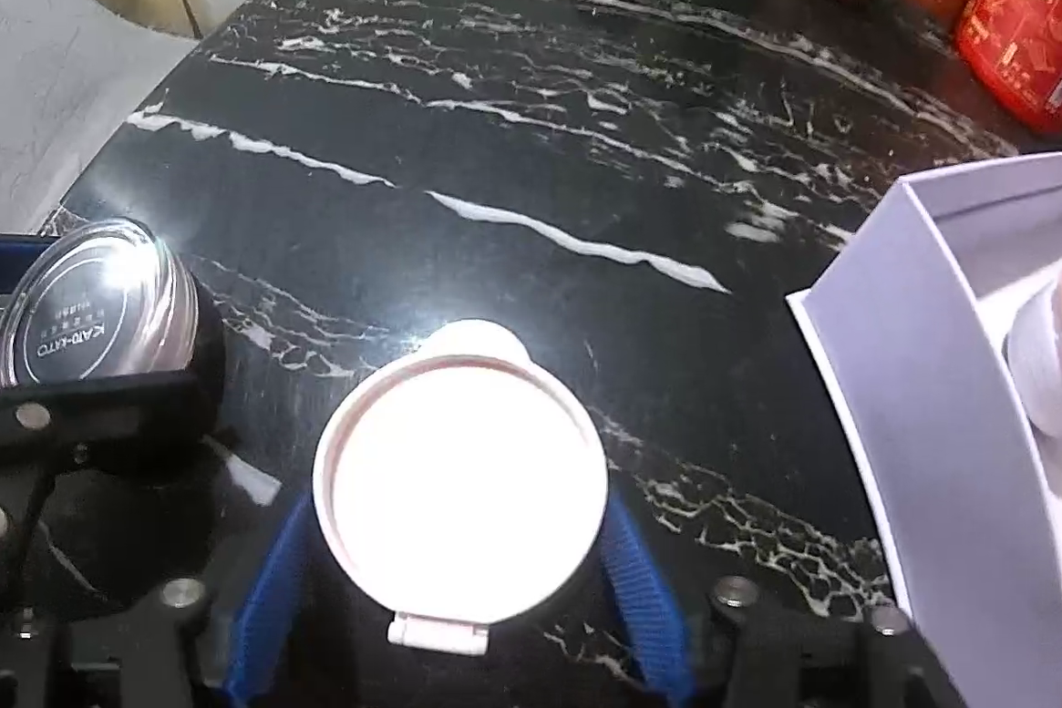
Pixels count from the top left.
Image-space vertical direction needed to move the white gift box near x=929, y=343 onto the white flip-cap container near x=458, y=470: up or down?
down

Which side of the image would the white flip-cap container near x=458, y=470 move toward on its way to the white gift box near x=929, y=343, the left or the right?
right

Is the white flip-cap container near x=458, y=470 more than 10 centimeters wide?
no

